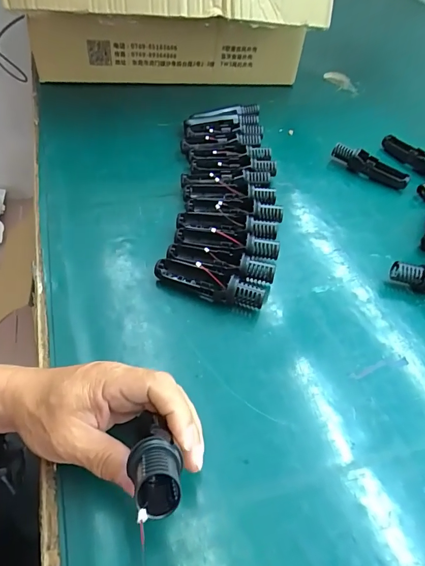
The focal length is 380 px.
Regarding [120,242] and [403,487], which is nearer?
[403,487]

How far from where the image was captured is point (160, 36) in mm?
654

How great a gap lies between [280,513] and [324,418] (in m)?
0.09

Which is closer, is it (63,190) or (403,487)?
(403,487)

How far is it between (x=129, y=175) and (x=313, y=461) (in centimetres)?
43.7

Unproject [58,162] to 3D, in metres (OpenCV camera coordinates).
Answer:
(-0.225, -0.176, 0.560)

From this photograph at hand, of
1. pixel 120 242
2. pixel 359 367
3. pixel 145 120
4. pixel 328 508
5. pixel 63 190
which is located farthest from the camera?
pixel 145 120

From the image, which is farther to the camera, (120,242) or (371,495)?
(120,242)

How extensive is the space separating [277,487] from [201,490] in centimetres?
6.1

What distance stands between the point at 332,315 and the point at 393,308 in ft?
0.24

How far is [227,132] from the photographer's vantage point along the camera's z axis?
0.60m

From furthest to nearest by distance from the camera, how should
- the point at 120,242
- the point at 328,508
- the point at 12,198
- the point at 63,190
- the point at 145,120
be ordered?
1. the point at 12,198
2. the point at 145,120
3. the point at 63,190
4. the point at 120,242
5. the point at 328,508

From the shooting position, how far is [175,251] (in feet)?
1.45

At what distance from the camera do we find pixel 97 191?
1.738 ft

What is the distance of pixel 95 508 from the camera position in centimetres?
28.9

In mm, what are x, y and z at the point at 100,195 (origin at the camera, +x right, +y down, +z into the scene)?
(-153, -119, 522)

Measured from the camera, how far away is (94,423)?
0.27 metres

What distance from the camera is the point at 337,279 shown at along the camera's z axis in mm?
452

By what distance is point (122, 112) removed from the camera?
2.288ft

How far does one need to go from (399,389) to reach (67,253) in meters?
0.38

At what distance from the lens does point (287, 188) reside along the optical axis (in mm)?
549

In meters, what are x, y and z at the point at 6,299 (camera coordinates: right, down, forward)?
(-0.742, 0.059, 1.380)

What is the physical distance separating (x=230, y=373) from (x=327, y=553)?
0.15 metres
